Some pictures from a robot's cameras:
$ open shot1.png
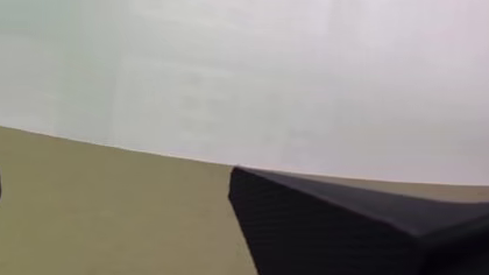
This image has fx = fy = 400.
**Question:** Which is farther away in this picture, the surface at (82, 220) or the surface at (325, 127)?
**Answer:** The surface at (325, 127)

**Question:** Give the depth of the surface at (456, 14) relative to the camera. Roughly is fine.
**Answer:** Around 0.66 m

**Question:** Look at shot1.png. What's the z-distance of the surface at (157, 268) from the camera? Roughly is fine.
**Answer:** Around 0.33 m

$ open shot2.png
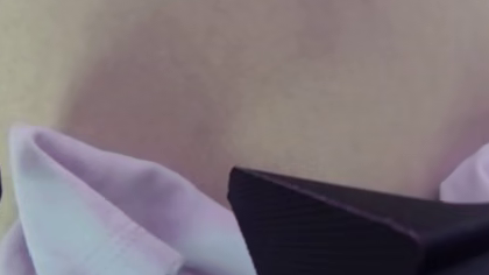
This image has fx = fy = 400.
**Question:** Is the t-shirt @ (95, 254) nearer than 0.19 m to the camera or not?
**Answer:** Yes

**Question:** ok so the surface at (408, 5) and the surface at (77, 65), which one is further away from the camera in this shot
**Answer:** The surface at (408, 5)

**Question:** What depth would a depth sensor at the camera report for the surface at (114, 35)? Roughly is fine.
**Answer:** Around 0.18 m

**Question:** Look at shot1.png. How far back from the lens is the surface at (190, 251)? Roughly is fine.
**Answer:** Around 0.36 m

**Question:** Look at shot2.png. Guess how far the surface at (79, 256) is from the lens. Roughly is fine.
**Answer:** Around 0.11 m

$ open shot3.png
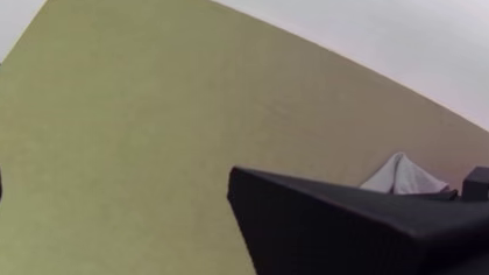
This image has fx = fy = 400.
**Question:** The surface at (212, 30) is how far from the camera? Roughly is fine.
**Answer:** Around 0.51 m

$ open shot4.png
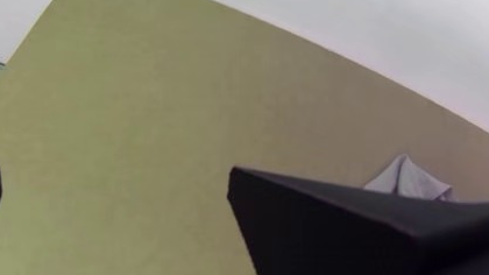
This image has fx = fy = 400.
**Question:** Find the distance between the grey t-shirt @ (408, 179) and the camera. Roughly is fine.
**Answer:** Around 0.52 m

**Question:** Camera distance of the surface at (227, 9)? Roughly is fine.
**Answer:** Around 0.54 m

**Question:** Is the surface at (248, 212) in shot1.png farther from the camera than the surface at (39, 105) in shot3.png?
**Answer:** No

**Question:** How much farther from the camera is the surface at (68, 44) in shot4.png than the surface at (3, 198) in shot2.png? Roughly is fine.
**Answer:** 0.27 m

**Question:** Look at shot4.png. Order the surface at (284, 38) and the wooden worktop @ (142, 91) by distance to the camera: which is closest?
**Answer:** The wooden worktop @ (142, 91)

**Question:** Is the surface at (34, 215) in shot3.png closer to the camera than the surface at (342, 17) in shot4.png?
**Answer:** Yes

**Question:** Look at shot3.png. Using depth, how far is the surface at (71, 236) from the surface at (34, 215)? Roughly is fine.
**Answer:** Around 0.04 m

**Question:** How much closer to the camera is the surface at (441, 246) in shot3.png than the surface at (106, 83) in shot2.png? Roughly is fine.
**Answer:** 0.12 m

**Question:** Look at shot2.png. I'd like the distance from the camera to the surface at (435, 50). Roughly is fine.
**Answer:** Around 0.23 m

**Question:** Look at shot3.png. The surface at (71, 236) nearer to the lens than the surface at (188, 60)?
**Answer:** Yes

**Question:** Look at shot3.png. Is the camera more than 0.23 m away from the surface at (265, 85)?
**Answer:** Yes

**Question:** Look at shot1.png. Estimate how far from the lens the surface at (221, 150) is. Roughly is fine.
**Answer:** Around 0.62 m

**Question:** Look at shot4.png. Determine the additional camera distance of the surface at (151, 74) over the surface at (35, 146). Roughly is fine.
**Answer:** Around 0.09 m

